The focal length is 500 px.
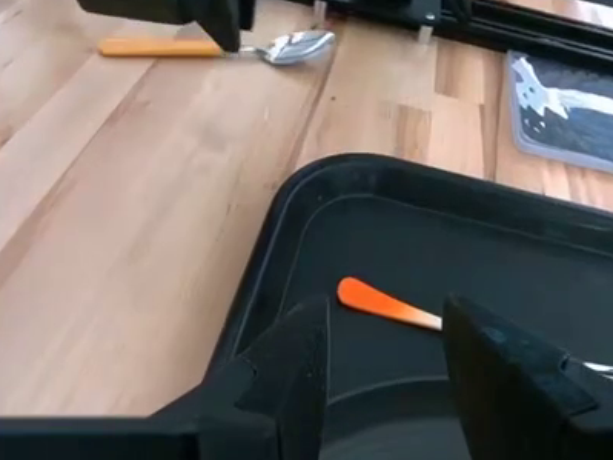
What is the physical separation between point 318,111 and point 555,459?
1.173ft

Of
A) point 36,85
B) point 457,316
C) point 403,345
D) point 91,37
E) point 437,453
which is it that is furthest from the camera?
point 91,37

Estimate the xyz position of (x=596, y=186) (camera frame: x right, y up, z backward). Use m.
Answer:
(0.229, 0.034, -0.372)

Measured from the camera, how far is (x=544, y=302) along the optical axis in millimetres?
299

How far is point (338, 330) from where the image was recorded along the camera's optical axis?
27.2 cm

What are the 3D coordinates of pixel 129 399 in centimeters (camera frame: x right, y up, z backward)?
(-8.3, -8.0, -24.2)

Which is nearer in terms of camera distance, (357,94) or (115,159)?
(115,159)

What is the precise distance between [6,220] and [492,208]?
0.989 feet

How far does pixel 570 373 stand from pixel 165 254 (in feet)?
0.845

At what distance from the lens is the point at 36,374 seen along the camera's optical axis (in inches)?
9.63

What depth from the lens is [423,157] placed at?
373 mm

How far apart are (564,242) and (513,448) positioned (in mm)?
300

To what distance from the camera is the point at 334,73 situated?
1.416 ft

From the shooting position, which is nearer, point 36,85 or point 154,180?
point 154,180

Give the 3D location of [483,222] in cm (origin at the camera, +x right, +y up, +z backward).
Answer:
(12.3, 0.5, -33.5)

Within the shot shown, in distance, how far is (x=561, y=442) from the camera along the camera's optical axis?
59 millimetres

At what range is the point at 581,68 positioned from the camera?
0.472m

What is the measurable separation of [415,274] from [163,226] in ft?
0.513

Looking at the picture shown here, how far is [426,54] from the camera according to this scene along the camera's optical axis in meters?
0.468

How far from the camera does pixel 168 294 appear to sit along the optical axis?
0.913 ft

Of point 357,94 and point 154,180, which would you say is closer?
point 154,180

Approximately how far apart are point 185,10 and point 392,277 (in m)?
0.182

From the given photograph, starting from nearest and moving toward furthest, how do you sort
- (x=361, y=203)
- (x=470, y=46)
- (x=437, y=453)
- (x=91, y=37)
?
1. (x=437, y=453)
2. (x=361, y=203)
3. (x=91, y=37)
4. (x=470, y=46)
